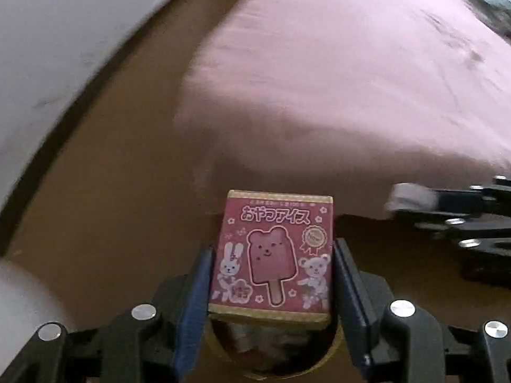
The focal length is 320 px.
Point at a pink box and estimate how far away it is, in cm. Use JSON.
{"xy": [272, 273], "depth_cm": 10.6}
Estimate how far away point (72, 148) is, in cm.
92.3
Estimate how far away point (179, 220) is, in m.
0.84
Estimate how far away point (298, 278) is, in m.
0.10
